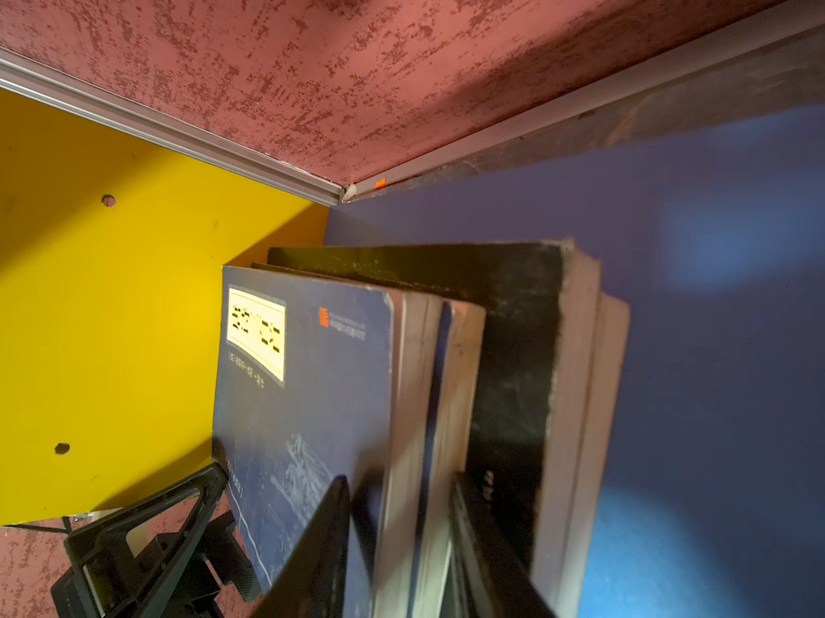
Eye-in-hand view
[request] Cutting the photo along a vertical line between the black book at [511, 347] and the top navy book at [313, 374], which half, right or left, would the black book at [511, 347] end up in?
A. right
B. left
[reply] A. right
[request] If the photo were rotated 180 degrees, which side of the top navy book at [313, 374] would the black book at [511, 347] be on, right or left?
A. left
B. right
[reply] A. left
